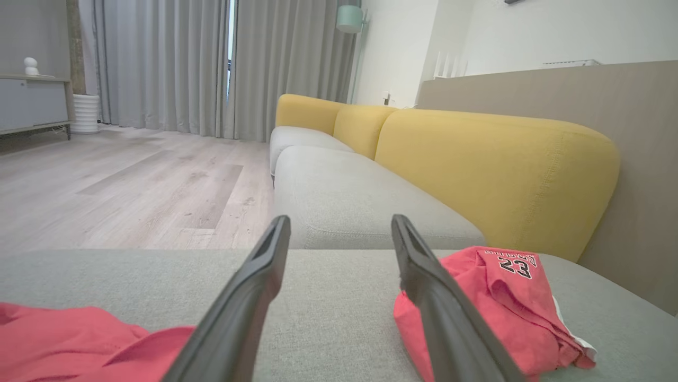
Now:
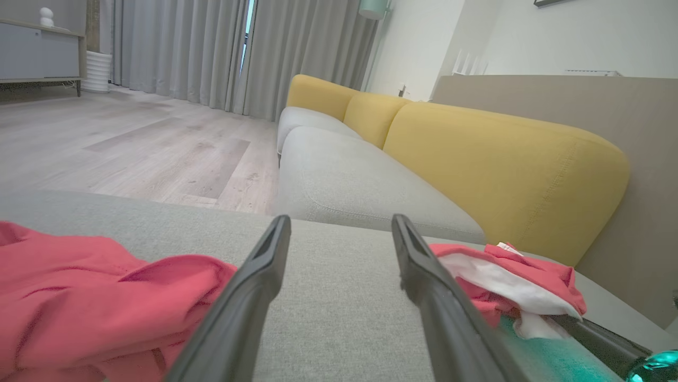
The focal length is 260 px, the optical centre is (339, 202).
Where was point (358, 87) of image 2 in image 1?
[344, 100]
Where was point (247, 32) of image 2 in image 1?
[229, 58]
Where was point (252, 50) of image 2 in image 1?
[237, 75]
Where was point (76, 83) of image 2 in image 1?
[66, 126]
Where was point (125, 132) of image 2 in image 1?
[117, 171]
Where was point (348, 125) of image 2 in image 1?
[339, 139]
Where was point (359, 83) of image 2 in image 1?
[344, 96]
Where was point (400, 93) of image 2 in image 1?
[386, 102]
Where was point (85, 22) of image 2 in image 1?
[69, 67]
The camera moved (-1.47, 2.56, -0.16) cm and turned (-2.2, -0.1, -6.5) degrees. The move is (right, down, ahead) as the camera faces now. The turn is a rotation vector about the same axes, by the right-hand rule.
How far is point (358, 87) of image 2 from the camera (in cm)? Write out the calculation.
Same point in image 1: (344, 100)
Lens distortion: small
Corrected for the turn = (344, 100) rotated by (2.2, 0.1, 6.5) degrees = (357, 90)
Disparity in y = 90 - 87 = 3 px, too small to triangulate
Depth ~ 342.7 cm
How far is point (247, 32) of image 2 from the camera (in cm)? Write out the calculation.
Same point in image 1: (229, 58)
Lens distortion: small
Corrected for the turn = (229, 58) rotated by (2.2, 0.1, 6.5) degrees = (245, 33)
Disparity in x = 245 - 247 = -2 px, too small to triangulate
Depth ~ 296.9 cm
